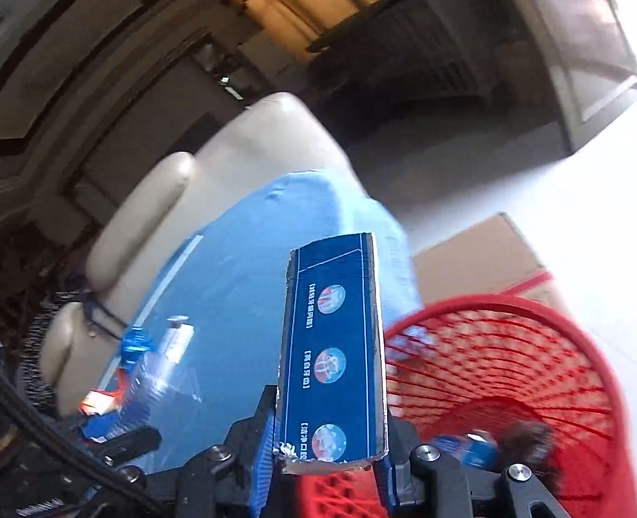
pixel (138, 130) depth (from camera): 3.849 metres.
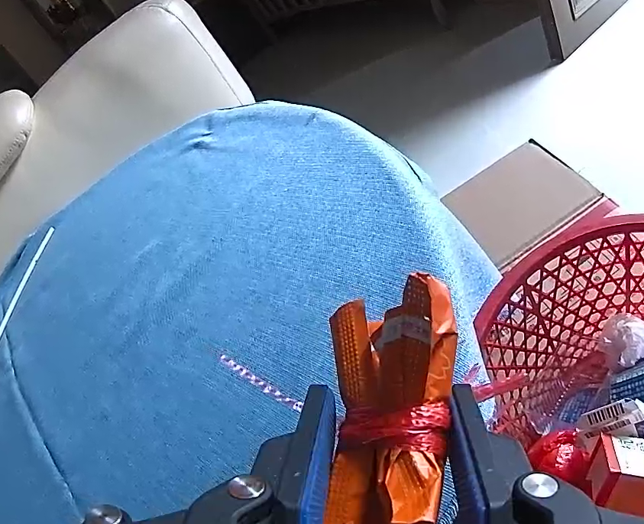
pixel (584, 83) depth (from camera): 1.137 metres.
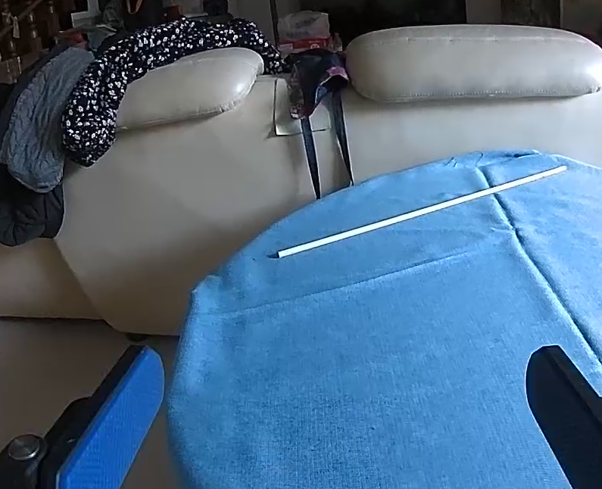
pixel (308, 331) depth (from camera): 0.492 metres.
